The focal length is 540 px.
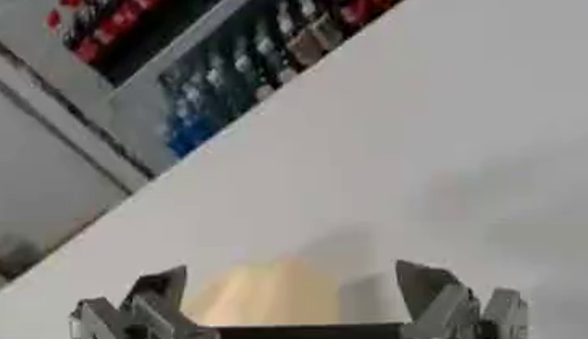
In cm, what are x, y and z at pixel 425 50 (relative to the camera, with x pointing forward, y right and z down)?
(40.9, 10.0, -9.0)

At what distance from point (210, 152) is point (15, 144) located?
6.588ft

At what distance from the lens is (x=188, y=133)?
143.4 centimetres

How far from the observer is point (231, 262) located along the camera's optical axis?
39.8cm

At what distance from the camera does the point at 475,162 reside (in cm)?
30.2

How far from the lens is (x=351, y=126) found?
1.341ft

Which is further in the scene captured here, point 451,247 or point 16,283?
point 16,283

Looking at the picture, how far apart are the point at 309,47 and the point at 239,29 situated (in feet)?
0.847

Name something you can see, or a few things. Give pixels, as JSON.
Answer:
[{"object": "shirt", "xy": [259, 297]}]

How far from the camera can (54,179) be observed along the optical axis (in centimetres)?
234.1

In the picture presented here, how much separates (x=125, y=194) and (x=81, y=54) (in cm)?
116.2

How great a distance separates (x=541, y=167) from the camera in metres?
0.271

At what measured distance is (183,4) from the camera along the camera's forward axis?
4.156ft

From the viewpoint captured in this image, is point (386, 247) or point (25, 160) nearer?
point (386, 247)

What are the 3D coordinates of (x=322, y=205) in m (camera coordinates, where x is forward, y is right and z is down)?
(0.370, 0.019, 0.025)

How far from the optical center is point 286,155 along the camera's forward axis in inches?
17.52

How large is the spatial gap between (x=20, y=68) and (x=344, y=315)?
1.187 m
